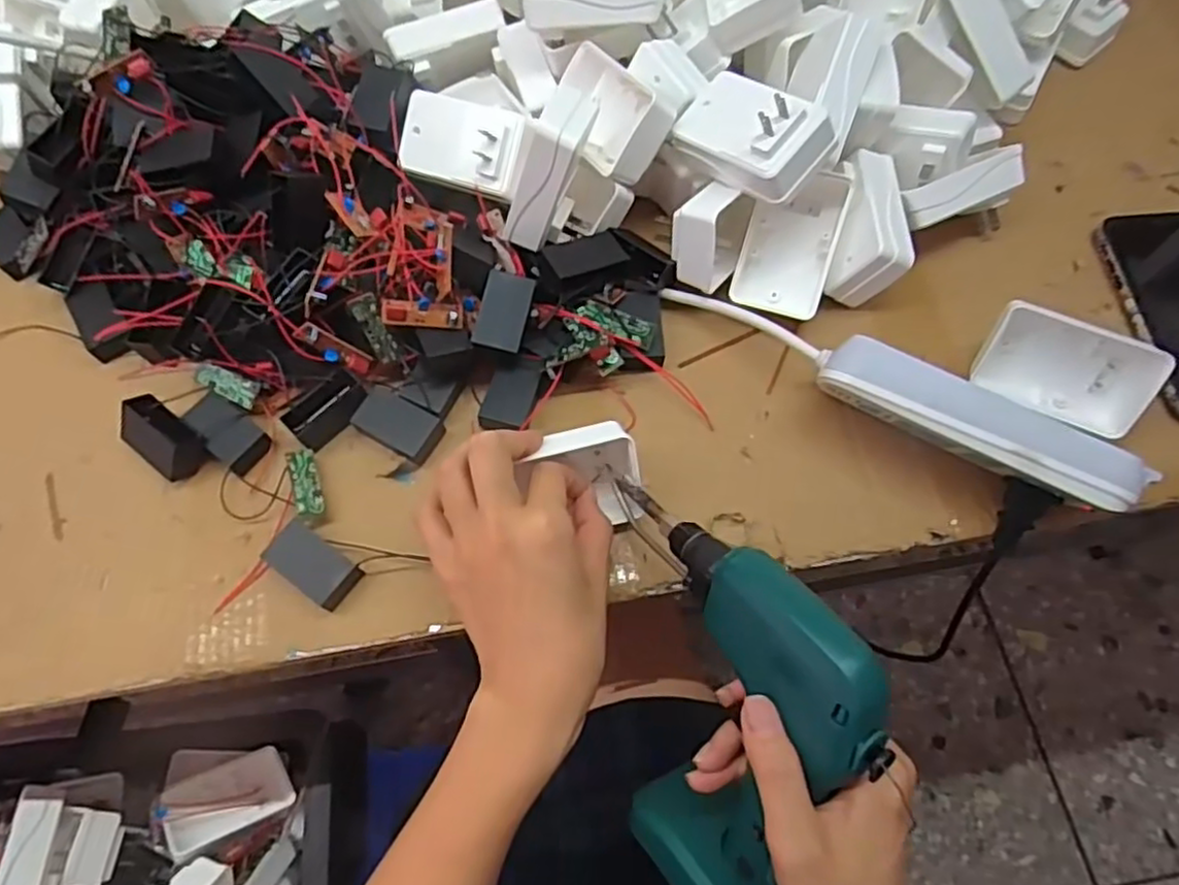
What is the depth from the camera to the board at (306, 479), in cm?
42.6
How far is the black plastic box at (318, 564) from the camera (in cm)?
40.3
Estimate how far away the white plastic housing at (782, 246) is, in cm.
46.4
